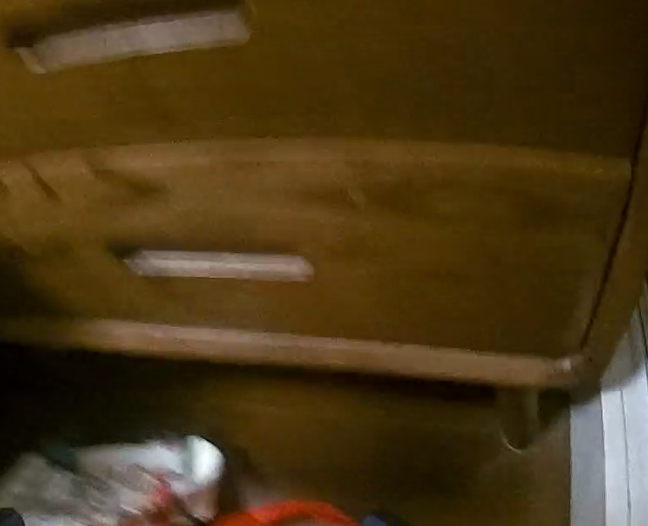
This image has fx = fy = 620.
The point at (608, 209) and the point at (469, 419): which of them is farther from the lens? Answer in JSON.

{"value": "point at (469, 419)"}

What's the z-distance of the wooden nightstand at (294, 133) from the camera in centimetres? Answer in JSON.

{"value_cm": 28.8}

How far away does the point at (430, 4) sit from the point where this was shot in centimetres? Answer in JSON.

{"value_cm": 22.8}

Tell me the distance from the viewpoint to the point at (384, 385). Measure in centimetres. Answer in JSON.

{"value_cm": 52.2}

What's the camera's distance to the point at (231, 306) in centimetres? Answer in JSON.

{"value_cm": 39.6}

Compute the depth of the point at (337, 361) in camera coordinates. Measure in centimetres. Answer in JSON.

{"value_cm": 41.3}

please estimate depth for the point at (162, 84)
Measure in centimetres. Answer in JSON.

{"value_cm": 27.2}

